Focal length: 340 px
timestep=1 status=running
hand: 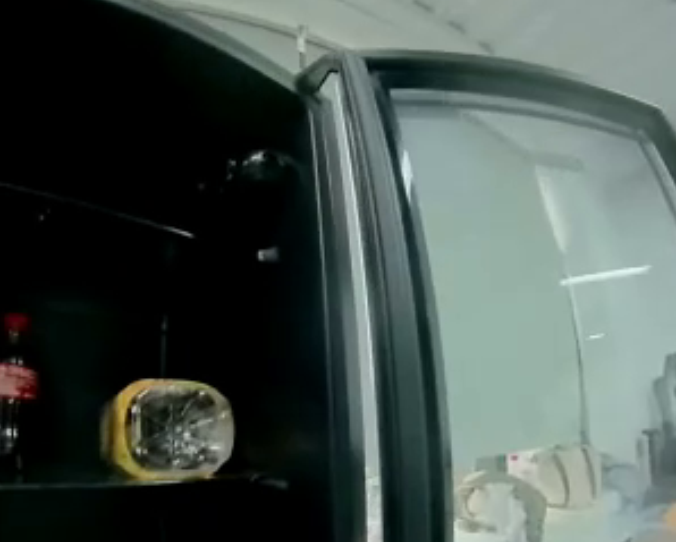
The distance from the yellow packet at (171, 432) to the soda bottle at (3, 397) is 17.7 cm.
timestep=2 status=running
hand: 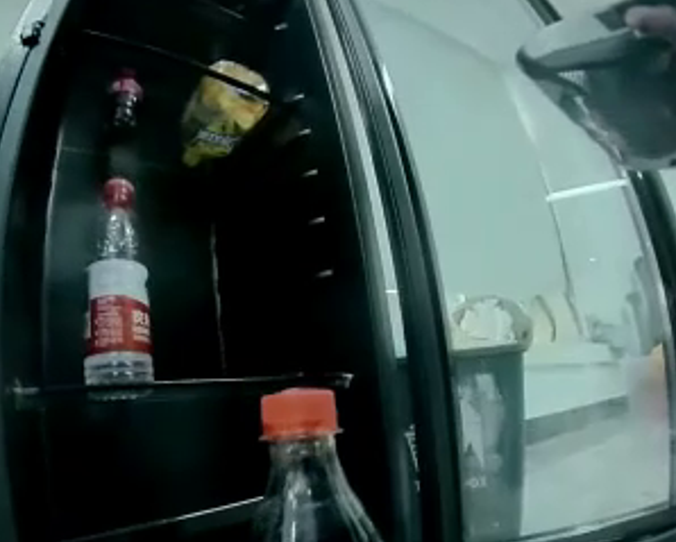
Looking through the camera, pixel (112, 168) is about 51.8 cm away.
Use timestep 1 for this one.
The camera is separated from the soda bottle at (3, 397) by 22.1 cm.
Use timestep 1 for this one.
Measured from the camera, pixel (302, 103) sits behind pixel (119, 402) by 13.7 cm.
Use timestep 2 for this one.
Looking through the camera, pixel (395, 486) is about 31.3 cm away.
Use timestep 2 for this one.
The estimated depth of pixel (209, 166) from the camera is 63.6 cm.
